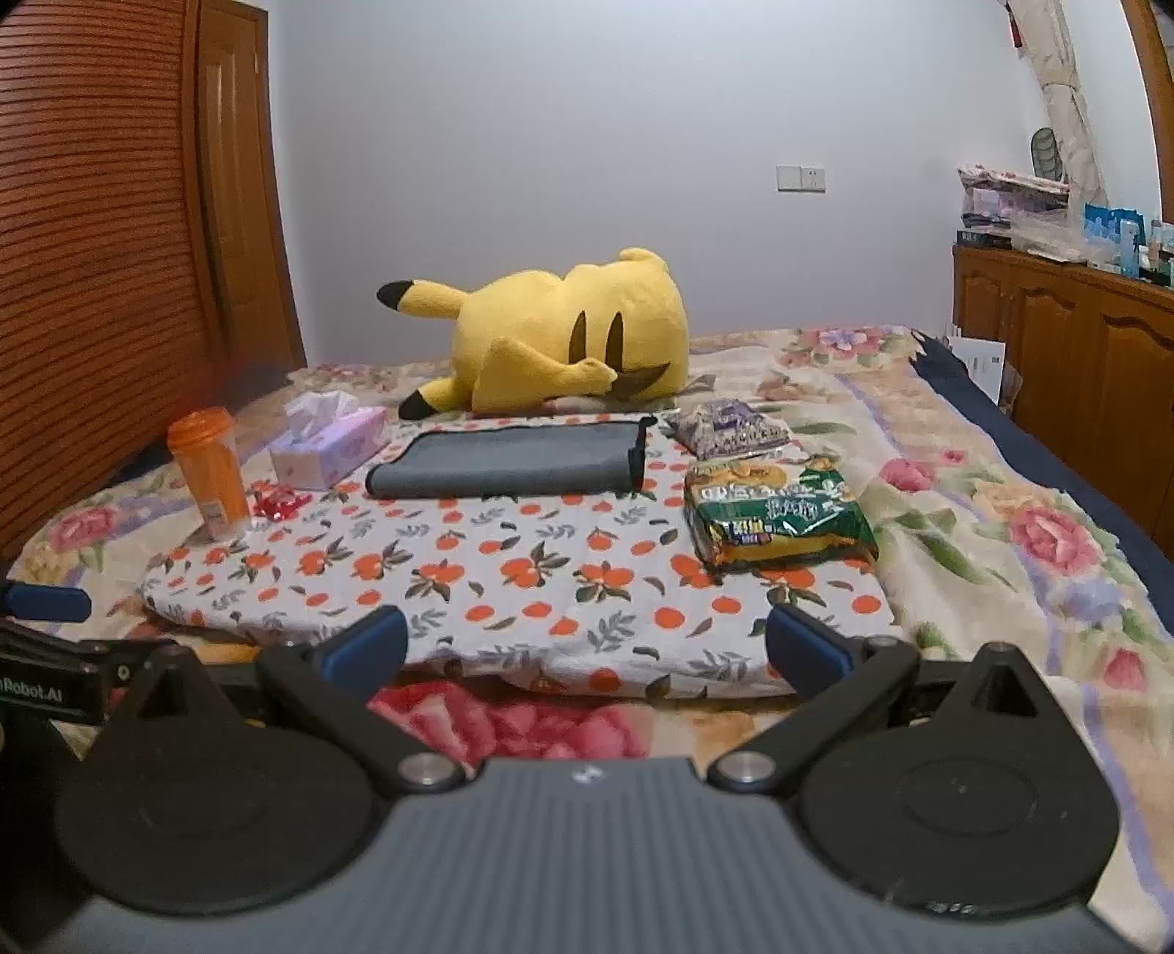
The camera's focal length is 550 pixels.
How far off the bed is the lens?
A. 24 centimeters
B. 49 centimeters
A
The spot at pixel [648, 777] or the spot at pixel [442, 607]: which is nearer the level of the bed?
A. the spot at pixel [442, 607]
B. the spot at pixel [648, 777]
A
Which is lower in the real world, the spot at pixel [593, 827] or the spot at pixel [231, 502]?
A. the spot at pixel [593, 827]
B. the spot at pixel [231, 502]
B
